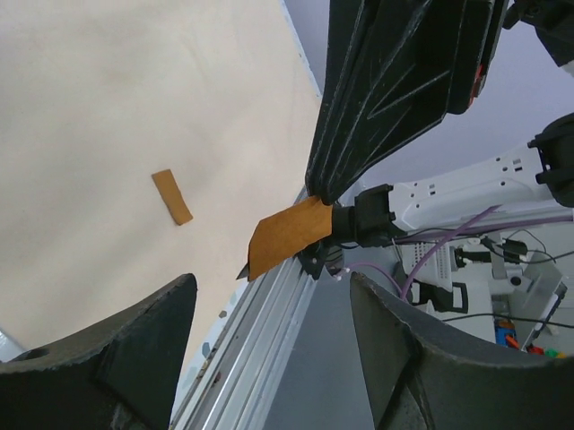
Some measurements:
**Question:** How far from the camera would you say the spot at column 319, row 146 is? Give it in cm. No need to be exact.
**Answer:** About 14 cm.

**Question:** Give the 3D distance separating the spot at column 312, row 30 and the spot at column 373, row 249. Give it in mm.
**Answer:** 504 mm or so.

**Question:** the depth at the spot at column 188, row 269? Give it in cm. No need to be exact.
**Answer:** The depth is 35 cm.

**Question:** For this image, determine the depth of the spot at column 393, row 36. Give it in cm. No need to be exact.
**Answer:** Somewhere near 12 cm.

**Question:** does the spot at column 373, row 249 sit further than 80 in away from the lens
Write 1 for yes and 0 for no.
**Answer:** 0

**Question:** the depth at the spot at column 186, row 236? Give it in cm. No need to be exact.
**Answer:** Somewhere near 36 cm.

